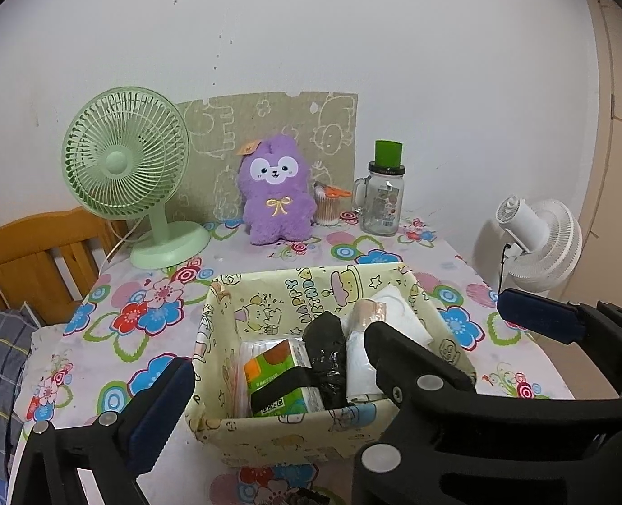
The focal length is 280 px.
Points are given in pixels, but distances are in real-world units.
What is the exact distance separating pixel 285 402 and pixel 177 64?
0.615 metres

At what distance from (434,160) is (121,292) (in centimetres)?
73.9

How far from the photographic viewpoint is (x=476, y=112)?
1.883ft

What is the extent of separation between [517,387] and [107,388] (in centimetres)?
48.1

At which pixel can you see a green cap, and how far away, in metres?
(389, 153), 0.474 metres

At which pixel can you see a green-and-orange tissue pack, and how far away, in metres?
[266, 372], 0.201 metres

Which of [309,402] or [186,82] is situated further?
[186,82]

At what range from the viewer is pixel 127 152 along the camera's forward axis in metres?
0.306

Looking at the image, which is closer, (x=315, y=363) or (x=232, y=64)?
(x=315, y=363)

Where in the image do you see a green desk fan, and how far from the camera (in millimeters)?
(128,169), 319 millimeters

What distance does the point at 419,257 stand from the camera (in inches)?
18.69

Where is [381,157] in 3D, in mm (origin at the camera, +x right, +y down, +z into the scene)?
(130, -178, 481)

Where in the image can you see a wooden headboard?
(34,254)

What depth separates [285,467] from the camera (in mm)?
180

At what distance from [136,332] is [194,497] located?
9.28 inches

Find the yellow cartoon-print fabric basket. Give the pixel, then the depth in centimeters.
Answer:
(331, 435), 14.2 centimeters

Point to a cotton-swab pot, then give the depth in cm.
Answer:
(327,207), 56.1 cm

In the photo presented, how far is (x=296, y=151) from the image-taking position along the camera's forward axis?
21.01 inches

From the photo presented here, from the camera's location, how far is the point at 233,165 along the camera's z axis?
1.856ft

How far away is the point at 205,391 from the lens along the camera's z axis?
0.512 feet

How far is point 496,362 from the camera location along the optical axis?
26.4 cm

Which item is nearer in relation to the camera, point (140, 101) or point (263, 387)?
point (263, 387)

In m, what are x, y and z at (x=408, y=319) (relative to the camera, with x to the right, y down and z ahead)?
(0.084, 0.056, 0.223)
